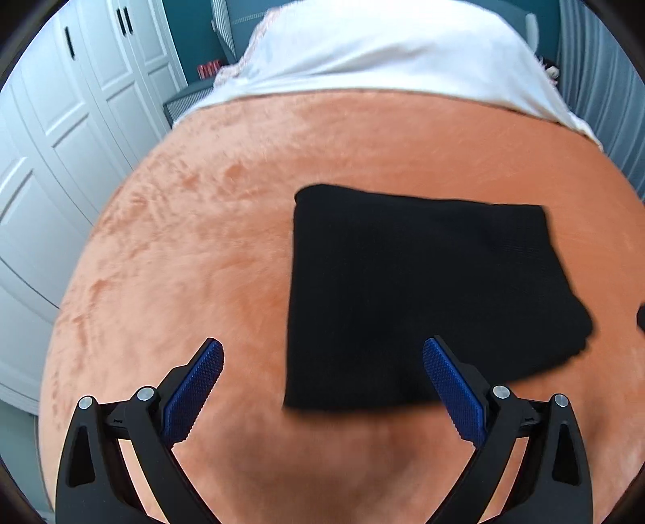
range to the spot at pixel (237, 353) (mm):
207
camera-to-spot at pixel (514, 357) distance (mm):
162
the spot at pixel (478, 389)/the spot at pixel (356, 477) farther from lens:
spot at pixel (356, 477)
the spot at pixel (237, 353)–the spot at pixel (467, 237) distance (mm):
260
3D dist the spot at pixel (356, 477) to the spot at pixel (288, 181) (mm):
355
